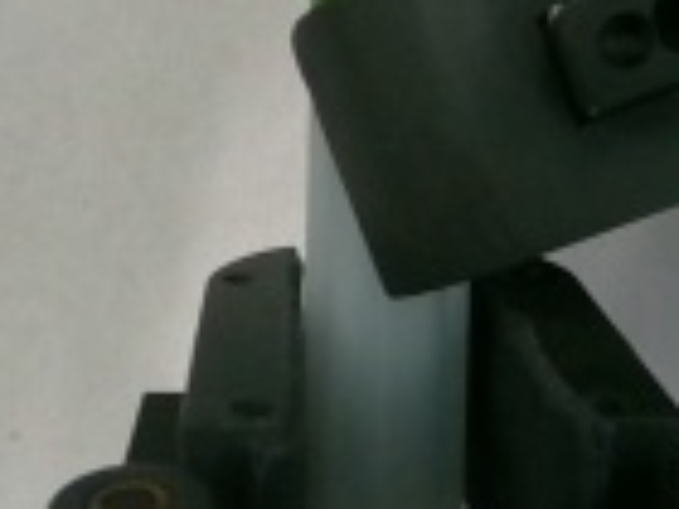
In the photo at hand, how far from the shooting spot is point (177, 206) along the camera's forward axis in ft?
0.548

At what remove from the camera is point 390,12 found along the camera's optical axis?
2.43 inches

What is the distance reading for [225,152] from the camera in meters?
0.168

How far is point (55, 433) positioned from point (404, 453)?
0.289 ft

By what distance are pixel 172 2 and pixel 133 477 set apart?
0.360 ft

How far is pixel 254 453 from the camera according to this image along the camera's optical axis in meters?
0.076

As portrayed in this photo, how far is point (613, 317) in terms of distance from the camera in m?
0.176

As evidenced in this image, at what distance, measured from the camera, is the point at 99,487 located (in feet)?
0.242

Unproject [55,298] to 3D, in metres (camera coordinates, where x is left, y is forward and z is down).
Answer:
(0.045, 0.164, 0.007)

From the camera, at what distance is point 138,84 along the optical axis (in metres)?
0.167

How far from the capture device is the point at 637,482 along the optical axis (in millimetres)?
77

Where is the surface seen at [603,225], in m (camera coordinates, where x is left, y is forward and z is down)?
(-0.015, 0.061, -0.002)

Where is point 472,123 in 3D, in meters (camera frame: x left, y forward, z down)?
(-0.008, 0.061, -0.008)

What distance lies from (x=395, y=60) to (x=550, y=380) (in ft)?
0.106

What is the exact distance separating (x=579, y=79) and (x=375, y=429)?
0.042 m

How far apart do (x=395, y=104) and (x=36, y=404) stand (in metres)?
0.117

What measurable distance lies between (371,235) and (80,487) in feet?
0.091

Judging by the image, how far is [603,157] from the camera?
0.200ft

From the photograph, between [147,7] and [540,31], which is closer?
[540,31]
